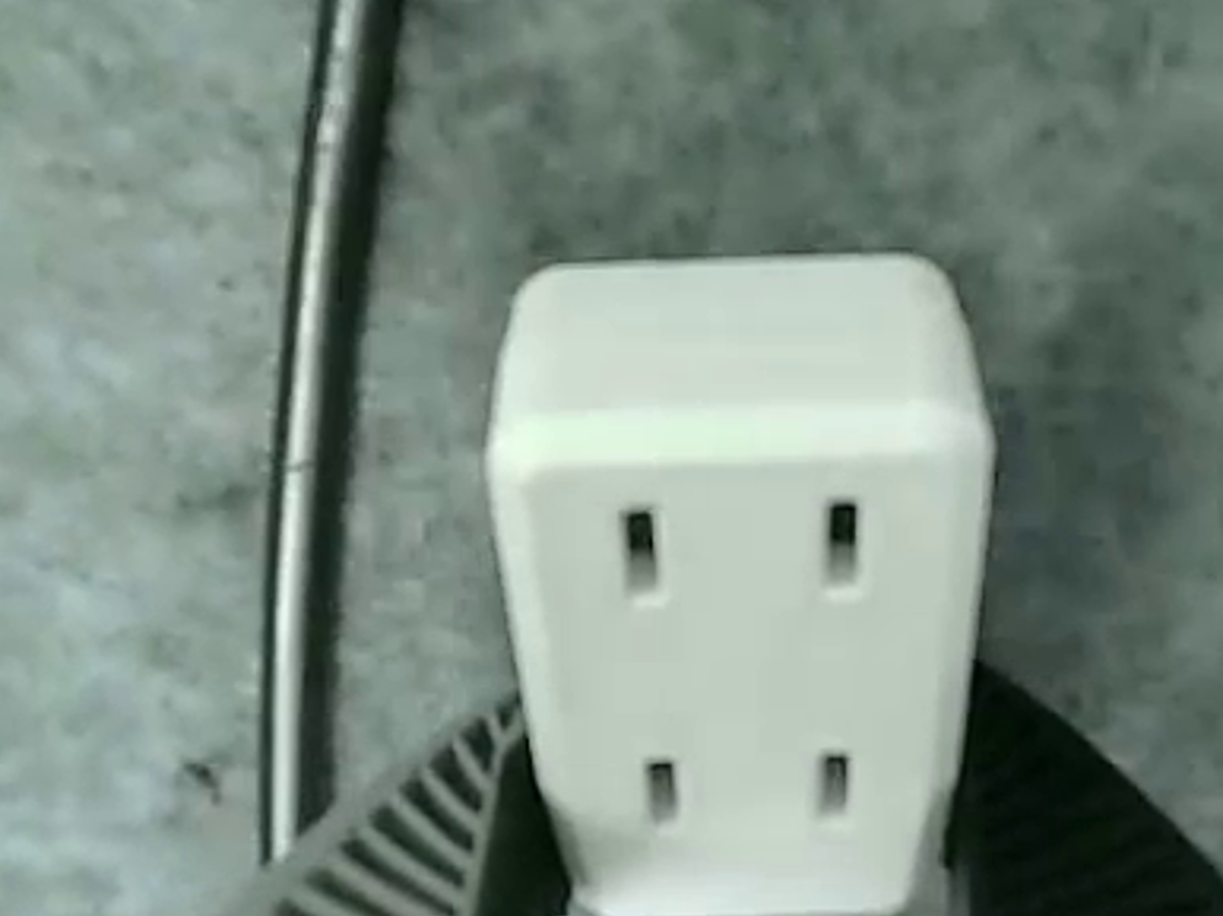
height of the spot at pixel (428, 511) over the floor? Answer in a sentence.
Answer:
Its height is 0 cm.
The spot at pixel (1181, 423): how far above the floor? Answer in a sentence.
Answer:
It's 0 cm up.
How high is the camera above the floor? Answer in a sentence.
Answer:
It's 9 cm up.
